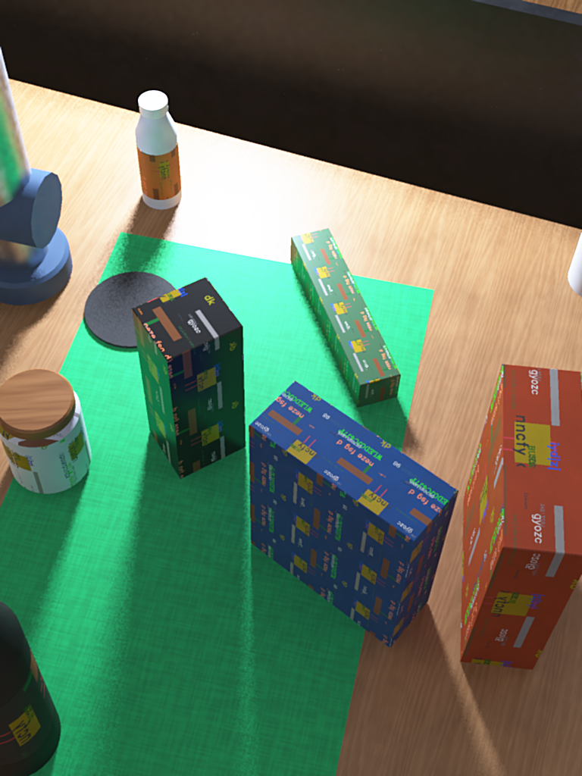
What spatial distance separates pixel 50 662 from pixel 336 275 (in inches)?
19.18

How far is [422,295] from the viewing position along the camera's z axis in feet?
4.013

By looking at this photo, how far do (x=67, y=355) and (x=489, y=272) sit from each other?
18.42 inches

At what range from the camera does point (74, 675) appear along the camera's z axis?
96.5 cm

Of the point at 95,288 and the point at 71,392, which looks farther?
the point at 95,288

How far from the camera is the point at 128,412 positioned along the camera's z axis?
1.125 m

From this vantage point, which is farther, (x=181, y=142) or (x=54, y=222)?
(x=181, y=142)

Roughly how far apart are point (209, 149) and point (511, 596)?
71.1 centimetres

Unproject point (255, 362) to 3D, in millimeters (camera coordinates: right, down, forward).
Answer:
(-36, -26, 1165)

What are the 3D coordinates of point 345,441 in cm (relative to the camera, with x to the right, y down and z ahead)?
(4.2, 4.2, 87.6)

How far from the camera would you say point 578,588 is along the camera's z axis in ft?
3.357

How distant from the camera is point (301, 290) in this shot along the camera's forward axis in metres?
1.223

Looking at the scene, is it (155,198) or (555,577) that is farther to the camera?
(155,198)

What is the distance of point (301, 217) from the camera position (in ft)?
4.228

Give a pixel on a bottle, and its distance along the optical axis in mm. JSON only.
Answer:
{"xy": [158, 152], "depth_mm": 1221}

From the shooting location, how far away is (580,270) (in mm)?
1207

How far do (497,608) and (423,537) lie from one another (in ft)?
0.329

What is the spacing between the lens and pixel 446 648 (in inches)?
38.86
